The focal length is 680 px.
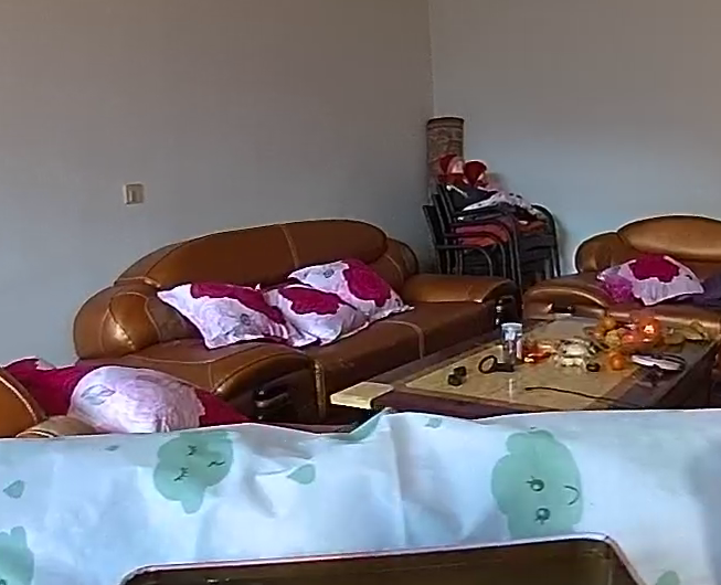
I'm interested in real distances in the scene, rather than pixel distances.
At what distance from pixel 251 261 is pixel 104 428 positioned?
70.50 inches

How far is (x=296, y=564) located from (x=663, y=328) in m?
2.057

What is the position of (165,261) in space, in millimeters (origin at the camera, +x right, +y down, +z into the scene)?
(-821, -161, 2805)

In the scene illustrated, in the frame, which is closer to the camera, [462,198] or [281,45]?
[281,45]

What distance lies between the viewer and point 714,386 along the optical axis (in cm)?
286.7

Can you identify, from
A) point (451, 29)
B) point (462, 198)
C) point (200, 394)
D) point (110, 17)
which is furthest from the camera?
point (451, 29)

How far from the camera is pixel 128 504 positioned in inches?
12.77

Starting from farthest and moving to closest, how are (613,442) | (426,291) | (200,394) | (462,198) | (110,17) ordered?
(462,198) → (426,291) → (110,17) → (200,394) → (613,442)

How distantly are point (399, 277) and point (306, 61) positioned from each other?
1387 mm

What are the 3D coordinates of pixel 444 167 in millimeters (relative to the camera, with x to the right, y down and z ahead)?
(537, -852, 4484)

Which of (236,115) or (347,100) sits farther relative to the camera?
(347,100)

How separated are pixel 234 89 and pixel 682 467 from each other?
338.5 cm

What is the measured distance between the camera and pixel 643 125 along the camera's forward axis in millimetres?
4020

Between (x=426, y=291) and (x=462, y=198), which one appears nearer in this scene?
(x=426, y=291)

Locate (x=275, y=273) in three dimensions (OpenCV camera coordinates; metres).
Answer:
(-0.390, -0.097, 3.130)

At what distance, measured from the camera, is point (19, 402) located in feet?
3.915

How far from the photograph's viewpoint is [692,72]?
3.814 m

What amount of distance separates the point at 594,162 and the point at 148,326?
3.024 meters

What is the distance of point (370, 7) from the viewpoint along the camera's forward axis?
13.874ft

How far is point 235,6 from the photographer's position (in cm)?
334.8

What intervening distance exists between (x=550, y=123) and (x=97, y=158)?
289.0cm

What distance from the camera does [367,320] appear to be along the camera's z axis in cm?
297.7

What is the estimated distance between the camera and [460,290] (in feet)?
11.867
